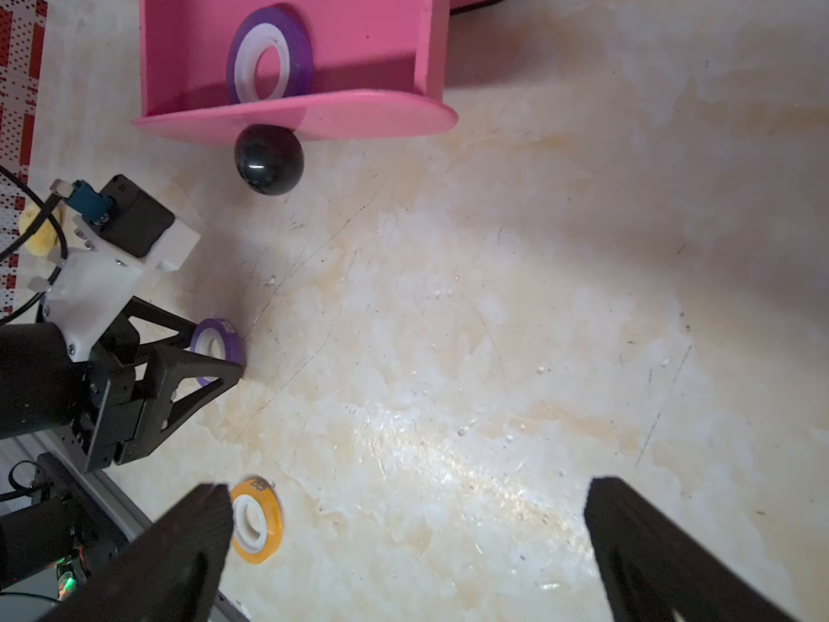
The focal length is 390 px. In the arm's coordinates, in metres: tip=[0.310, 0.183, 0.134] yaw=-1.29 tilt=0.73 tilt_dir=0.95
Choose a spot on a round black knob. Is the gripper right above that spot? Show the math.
Round black knob: at (267, 145)
Where the gripper would land: (519, 414)
Gap right in the image: about -0.086 m
Gap up in the image: about 0.116 m
Image right, in the arm's axes = (cos(yaw), sin(yaw)) = (cos(-1.29), sin(-1.29)) = (0.277, -0.961)
Image up, in the arm's axes = (-sin(yaw), cos(yaw)) = (0.961, 0.277)
Move = gap right * image right + gap up * image up = -0.086 * (0.277, -0.961) + 0.116 * (0.961, 0.277) = (0.088, 0.115) m
Target = tip + move = (0.310, 0.183) + (0.088, 0.115) = (0.398, 0.298) m
Distance to move = sqrt(0.088^2 + 0.115^2) = 0.145 m
Lined up (within 0.02 m)? 0.145 >= 0.02, so no
